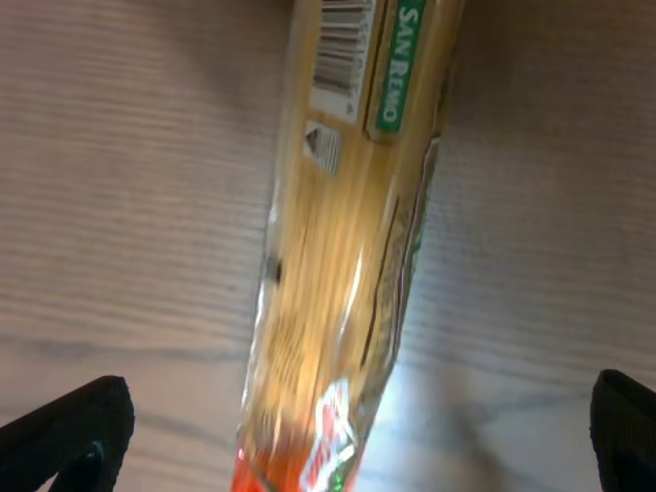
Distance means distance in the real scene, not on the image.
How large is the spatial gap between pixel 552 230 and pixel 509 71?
6.7 cm

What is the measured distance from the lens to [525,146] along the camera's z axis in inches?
6.75

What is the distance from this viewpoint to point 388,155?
108 mm

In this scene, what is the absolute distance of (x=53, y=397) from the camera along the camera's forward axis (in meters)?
0.24

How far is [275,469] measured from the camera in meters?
0.16

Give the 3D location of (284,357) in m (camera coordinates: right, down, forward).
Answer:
(-0.014, 0.037, 0.148)

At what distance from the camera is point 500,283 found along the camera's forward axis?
192mm

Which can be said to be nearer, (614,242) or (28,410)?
(614,242)

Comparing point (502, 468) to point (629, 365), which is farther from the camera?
point (502, 468)

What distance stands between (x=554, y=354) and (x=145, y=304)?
193 mm

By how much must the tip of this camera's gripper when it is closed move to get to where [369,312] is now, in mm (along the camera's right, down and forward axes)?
(10, -15, 34)

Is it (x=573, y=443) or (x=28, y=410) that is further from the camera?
(x=28, y=410)

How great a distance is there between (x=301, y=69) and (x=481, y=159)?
86 mm

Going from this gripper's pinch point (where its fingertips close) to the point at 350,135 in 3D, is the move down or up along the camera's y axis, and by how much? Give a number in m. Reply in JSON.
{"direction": "up", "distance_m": 0.061}

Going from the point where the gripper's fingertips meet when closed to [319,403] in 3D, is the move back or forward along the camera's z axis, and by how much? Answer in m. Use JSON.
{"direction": "forward", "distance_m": 0.047}

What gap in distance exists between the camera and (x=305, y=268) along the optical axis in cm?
13.6

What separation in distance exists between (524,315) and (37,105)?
0.743ft

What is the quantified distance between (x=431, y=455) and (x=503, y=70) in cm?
18.7

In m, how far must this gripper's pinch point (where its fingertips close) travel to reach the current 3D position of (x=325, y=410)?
0.05

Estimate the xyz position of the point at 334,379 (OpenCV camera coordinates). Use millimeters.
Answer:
(2, 41, 137)

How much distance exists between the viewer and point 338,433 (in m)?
0.14

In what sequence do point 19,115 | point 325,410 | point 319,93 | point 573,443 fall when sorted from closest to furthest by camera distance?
point 319,93 → point 325,410 → point 19,115 → point 573,443

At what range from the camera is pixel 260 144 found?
0.18 metres

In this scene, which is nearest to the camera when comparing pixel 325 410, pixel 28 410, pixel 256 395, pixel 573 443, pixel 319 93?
pixel 319 93

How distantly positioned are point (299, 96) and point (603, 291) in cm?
15.5

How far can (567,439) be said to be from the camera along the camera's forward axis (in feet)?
0.71

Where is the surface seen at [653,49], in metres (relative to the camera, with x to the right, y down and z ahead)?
(0.118, -0.071, 0.156)
